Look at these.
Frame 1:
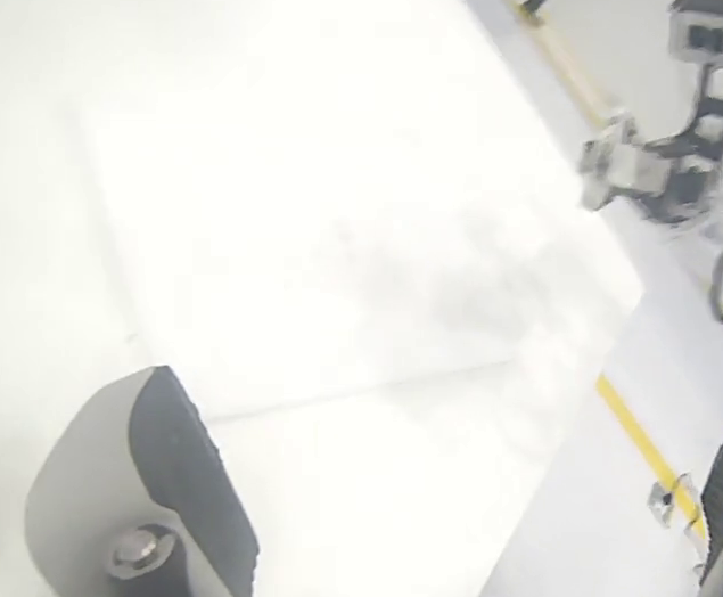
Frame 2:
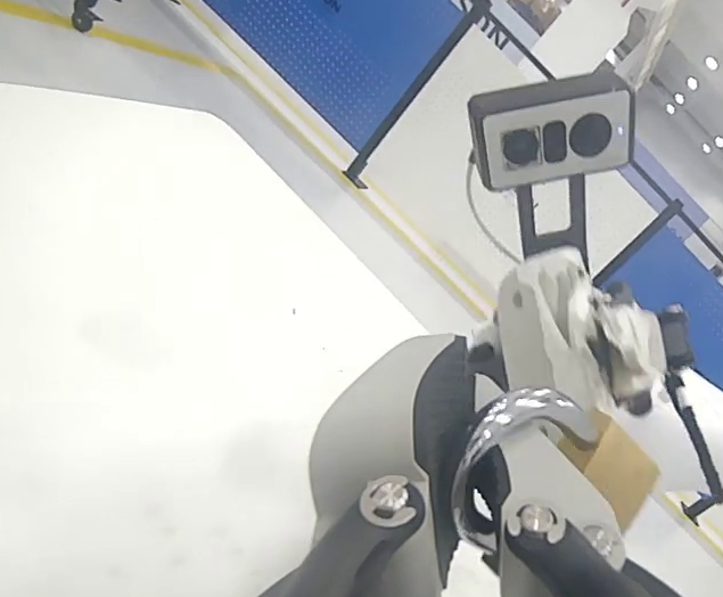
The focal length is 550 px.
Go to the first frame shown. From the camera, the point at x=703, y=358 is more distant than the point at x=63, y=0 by 203.4 cm.
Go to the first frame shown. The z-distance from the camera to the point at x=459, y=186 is 55.9 cm.
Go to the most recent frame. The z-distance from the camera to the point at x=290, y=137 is 327.8 cm.
